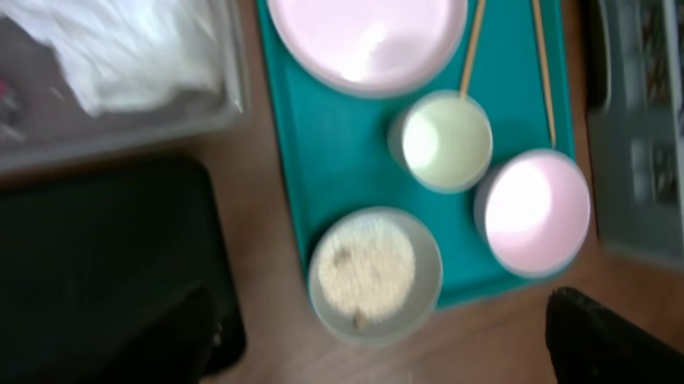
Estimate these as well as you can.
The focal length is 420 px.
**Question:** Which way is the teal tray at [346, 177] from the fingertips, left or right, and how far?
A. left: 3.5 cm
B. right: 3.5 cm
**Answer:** A

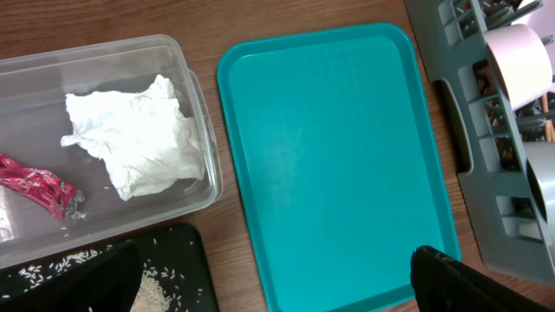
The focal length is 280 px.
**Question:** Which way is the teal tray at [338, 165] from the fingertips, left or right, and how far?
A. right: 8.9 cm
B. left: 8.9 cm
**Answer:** A

